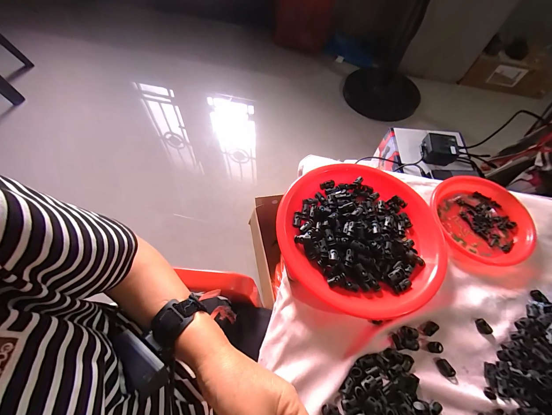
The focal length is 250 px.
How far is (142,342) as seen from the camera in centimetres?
27.4

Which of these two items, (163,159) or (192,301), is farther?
(163,159)

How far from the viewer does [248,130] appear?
6.850 ft

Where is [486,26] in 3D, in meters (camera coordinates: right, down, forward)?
(0.860, -0.736, 1.006)

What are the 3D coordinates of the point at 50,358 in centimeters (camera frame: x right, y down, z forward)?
(-17.2, 11.5, 18.9)

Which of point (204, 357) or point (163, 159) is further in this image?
point (163, 159)

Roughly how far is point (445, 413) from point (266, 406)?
24.6 cm

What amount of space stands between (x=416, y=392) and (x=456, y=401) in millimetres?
49

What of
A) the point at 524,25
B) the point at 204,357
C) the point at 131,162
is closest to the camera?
the point at 204,357

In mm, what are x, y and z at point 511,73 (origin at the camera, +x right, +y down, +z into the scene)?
(1137, -649, 1192)

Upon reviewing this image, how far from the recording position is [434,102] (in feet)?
4.49

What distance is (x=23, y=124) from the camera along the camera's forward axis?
60.53 inches

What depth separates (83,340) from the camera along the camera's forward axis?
0.705ft

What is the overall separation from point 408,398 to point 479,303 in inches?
7.00

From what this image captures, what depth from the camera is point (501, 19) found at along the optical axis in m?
1.00

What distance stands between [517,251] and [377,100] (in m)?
1.09

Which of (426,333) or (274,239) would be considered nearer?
(426,333)

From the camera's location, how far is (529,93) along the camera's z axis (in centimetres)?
125.6

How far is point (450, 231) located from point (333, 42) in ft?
4.51

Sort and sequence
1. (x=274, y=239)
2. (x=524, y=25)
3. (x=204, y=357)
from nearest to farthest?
(x=204, y=357) → (x=274, y=239) → (x=524, y=25)

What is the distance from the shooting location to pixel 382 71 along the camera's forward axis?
1206 mm

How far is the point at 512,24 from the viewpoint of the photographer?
43.69 inches

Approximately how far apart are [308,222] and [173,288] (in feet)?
0.72
